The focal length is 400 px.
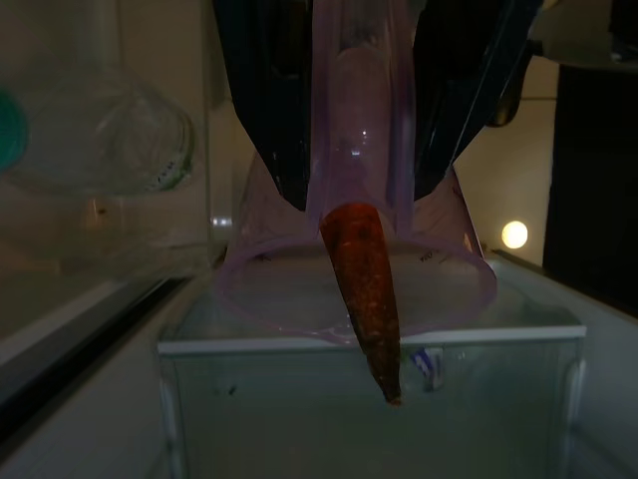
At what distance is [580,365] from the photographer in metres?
0.43

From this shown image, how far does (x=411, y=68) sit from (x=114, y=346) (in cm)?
34.7

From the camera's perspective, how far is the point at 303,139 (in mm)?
76

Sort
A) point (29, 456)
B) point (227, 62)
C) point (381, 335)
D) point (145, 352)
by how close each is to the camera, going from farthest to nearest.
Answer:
point (145, 352)
point (29, 456)
point (381, 335)
point (227, 62)

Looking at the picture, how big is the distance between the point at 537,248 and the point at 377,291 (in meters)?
0.75

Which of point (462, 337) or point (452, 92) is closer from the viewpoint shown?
point (452, 92)

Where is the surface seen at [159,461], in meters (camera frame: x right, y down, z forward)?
(-0.165, 0.221, 0.409)

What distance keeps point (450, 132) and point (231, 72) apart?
0.04 m

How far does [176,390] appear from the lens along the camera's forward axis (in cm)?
45.0

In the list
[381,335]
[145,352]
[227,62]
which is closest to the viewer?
[227,62]

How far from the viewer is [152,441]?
39.6 cm

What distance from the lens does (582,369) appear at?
433mm

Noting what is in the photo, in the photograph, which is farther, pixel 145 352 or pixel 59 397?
pixel 145 352

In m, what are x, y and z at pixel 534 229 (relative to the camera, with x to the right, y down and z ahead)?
(0.402, -0.035, 0.735)

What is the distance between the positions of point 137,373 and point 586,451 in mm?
480

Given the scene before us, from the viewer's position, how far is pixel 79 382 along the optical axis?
286 mm

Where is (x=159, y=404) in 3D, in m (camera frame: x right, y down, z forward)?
(-0.166, 0.165, 0.416)

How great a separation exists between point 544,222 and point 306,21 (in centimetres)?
78.8

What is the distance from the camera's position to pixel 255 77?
6.6 cm

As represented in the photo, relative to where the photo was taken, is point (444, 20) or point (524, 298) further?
point (524, 298)

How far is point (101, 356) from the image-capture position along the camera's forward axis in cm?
32.2

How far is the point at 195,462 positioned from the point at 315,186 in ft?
1.70

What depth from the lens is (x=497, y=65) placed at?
64 mm
